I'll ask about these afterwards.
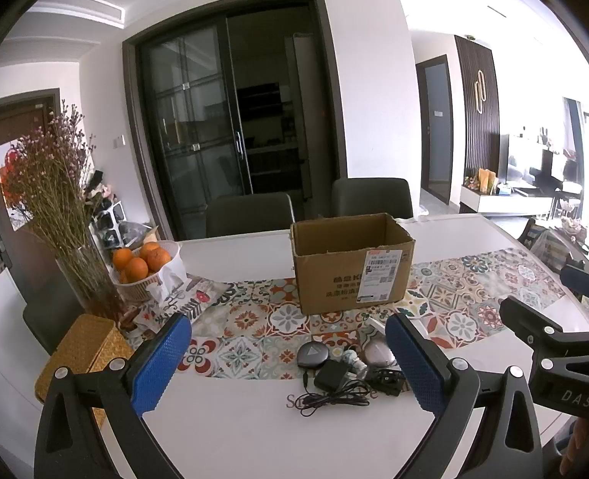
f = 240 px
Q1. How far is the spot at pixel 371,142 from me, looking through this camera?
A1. 1.50 m

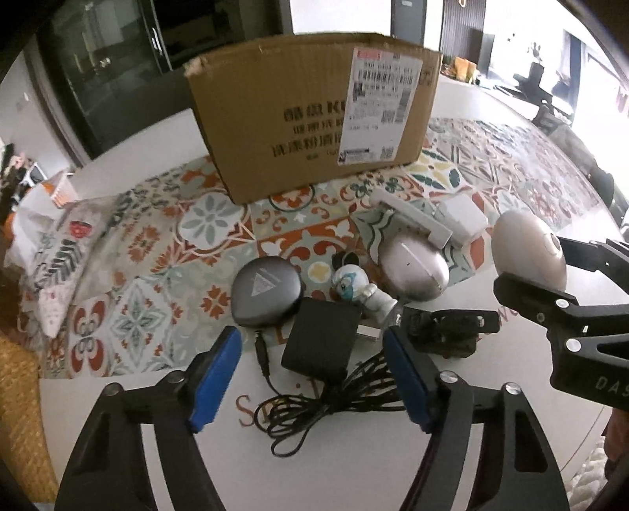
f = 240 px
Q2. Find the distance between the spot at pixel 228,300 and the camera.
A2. 0.20 m

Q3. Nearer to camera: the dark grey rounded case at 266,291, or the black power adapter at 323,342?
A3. the black power adapter

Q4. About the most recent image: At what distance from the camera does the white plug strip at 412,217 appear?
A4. 0.18 m

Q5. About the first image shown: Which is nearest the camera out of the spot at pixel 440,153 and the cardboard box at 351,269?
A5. the cardboard box at 351,269

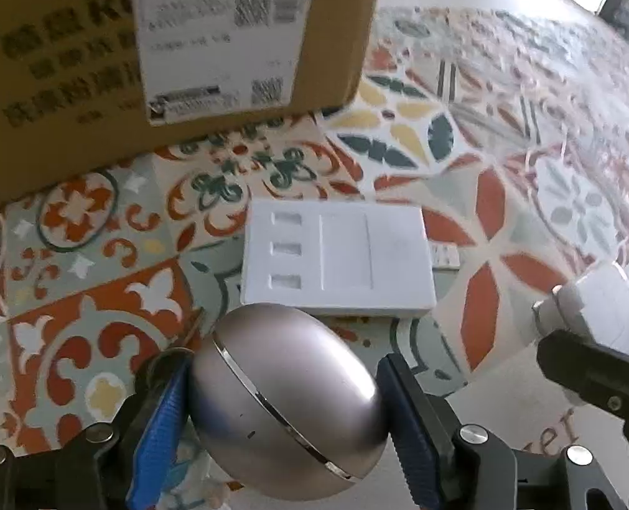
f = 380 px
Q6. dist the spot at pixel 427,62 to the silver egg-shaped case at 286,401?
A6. 0.26 m

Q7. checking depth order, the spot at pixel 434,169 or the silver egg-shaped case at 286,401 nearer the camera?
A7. the silver egg-shaped case at 286,401

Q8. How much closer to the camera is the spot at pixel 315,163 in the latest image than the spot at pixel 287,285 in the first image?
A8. 0.39 m

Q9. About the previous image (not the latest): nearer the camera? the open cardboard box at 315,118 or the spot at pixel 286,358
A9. the spot at pixel 286,358

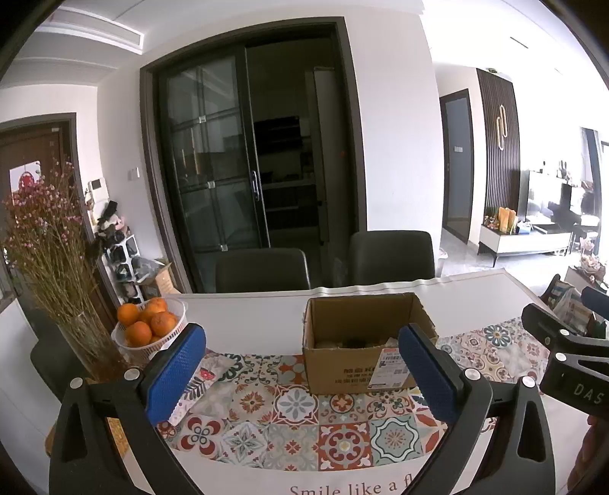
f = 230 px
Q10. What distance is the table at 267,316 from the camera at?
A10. 0.70 m

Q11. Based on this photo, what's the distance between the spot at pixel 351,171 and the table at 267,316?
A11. 1.23 m

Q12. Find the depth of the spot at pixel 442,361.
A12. 0.07 m

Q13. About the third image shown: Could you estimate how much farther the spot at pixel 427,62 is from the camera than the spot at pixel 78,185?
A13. 0.08 m

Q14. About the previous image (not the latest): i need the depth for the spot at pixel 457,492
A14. 0.06 m

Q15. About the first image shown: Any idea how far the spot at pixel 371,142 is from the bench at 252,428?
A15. 1.68 m

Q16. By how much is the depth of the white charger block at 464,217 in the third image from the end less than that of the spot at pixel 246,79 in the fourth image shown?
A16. 1.06 m

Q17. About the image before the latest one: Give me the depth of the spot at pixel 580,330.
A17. 0.11 m

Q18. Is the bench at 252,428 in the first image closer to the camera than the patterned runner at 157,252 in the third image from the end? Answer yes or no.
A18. no

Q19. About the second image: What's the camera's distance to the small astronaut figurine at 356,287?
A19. 0.17 m

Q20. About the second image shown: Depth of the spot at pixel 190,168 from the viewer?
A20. 0.30 m

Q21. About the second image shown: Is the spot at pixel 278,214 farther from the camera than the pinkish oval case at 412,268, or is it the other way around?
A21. the spot at pixel 278,214

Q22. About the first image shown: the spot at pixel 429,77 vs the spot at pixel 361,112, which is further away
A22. the spot at pixel 429,77

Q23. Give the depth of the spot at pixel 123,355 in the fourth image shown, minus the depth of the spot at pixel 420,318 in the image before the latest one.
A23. 0.33 m

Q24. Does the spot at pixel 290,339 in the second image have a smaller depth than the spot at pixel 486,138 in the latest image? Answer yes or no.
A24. yes

